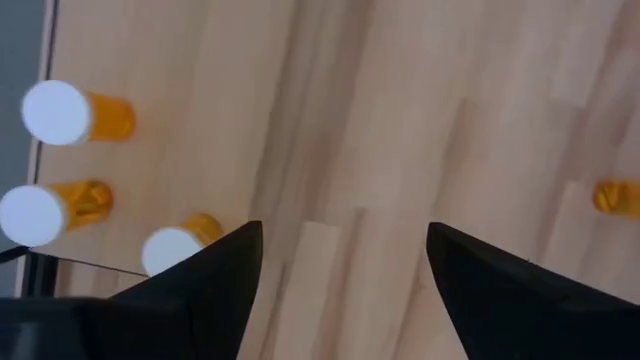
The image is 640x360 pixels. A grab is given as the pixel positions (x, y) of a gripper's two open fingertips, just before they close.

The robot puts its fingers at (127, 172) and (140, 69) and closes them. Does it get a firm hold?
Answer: No

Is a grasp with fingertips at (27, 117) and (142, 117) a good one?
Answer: Yes

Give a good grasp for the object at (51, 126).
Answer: [[84, 157], [85, 71]]

